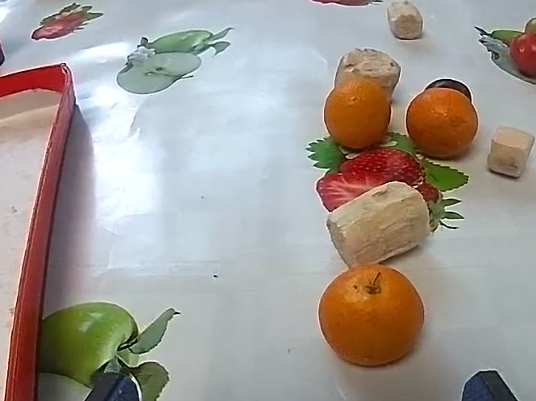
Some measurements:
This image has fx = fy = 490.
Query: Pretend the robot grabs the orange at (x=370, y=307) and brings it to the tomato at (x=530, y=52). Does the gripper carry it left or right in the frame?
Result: right
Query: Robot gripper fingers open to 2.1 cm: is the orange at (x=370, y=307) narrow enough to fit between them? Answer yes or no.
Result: No
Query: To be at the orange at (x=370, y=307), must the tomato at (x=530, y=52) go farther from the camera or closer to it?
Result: closer
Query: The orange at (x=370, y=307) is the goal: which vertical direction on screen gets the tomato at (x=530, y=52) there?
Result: down
